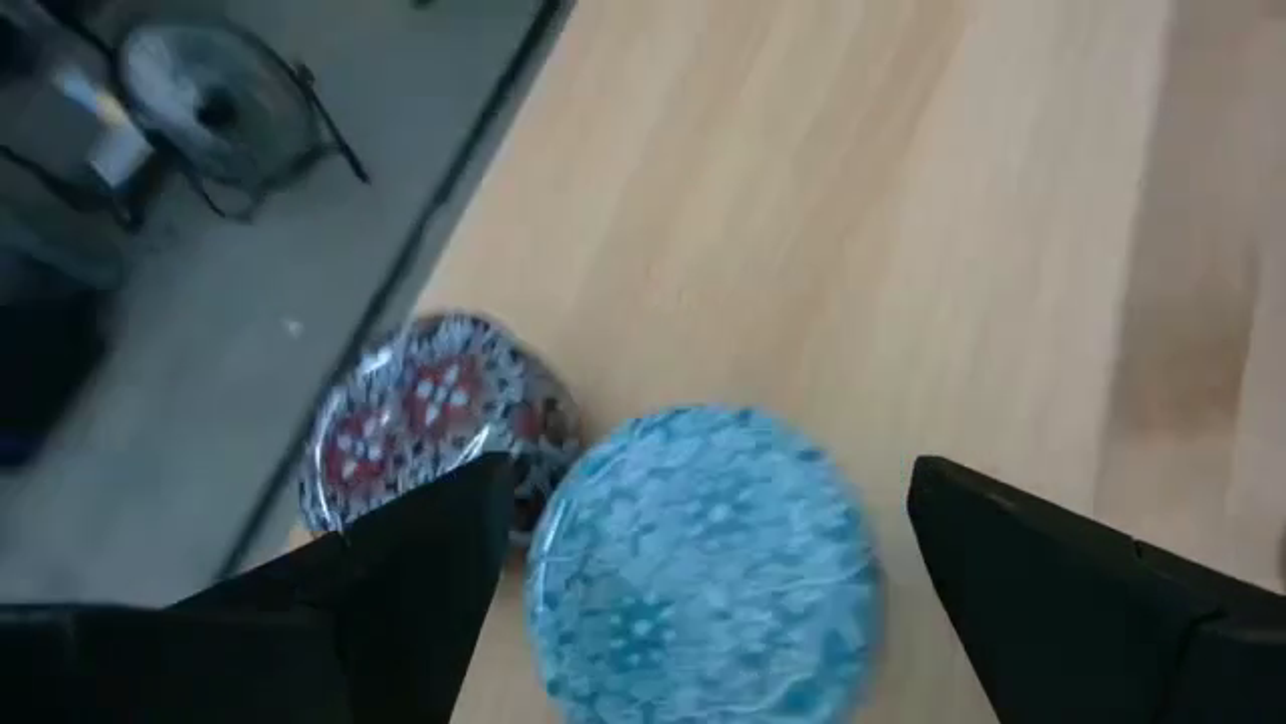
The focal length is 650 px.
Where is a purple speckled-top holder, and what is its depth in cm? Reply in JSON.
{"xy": [433, 411], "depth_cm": 14.9}
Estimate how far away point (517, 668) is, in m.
0.158
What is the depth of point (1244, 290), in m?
0.266
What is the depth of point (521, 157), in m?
0.235
